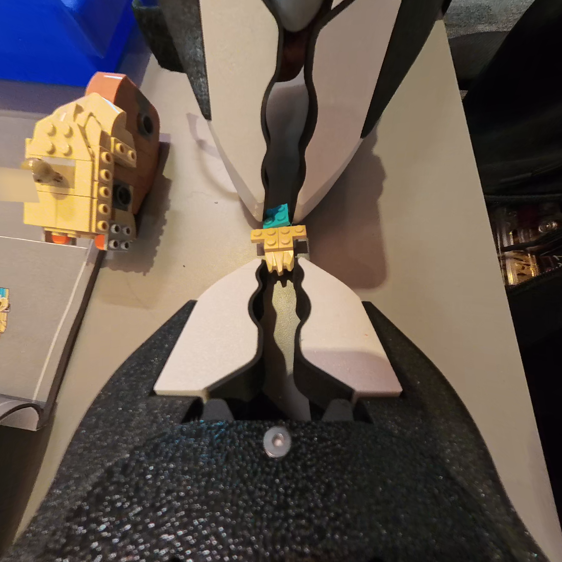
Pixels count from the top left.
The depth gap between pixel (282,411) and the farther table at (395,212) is 1.1 inches.
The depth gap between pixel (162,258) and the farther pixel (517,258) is 1.1 inches.
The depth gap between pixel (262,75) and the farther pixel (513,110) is 3.9 inches.
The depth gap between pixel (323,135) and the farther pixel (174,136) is 2.8 inches.
